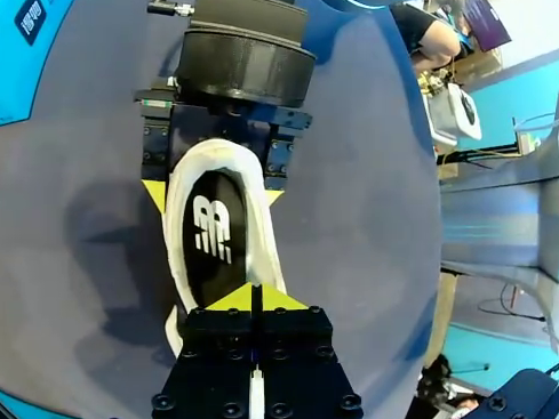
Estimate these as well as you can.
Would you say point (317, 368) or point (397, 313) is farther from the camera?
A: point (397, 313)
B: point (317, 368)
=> A: point (397, 313)
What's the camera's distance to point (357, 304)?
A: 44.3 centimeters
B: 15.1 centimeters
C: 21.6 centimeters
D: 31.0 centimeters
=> D: 31.0 centimeters
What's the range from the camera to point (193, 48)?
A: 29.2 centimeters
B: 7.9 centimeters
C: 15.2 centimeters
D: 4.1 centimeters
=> B: 7.9 centimeters
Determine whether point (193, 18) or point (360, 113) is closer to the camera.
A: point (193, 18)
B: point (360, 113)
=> A: point (193, 18)
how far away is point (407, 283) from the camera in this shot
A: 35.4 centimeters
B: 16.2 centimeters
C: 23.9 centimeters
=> A: 35.4 centimeters
